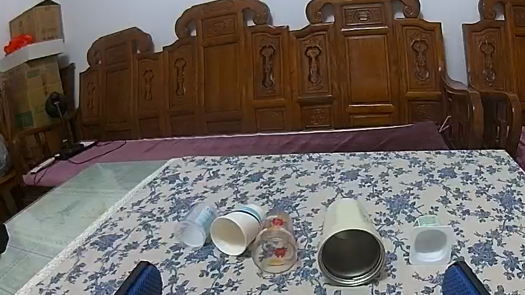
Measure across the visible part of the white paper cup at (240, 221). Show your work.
Physical size ≈ 9.8 cm
Endpoints: (218, 248), (254, 205)
Size in the image = sqrt((254 - 218)^2 + (248 - 205)^2) = 56 px
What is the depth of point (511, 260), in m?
0.453
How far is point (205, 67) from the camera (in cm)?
167.0
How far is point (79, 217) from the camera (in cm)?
74.0
